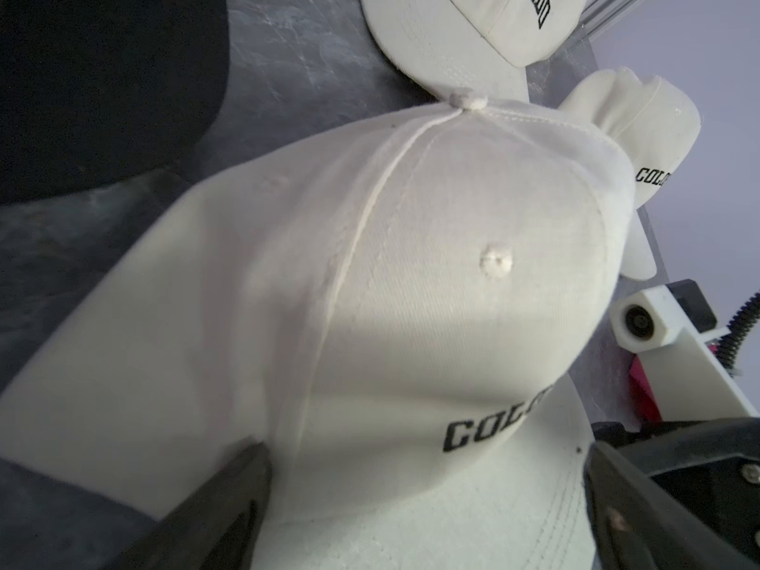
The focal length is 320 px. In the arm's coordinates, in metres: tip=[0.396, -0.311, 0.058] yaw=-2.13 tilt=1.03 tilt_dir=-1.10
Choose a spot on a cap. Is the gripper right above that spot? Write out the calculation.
Cap: pixel (331, 311)
Going straight down, the gripper lands at: (353, 450)
Gap right in the image ≈ -0.039 m
Gap up in the image ≈ 0.034 m
Image right, in the arm's axes = (cos(yaw), sin(yaw)) = (cos(-2.13), sin(-2.13)) = (-0.531, -0.848)
Image up, in the arm's axes = (-sin(yaw), cos(yaw)) = (0.848, -0.531)
Move = gap right · image right + gap up · image up = -0.039 · (-0.531, -0.848) + 0.034 · (0.848, -0.531) = (0.050, 0.015) m
New position = tip + move = (0.396, -0.311) + (0.050, 0.015) = (0.446, -0.296) m
Length of the move = √(0.050² + 0.015²) = 0.052 m
Lined up (within 0.02 m)? 0.052 ≥ 0.02, so no
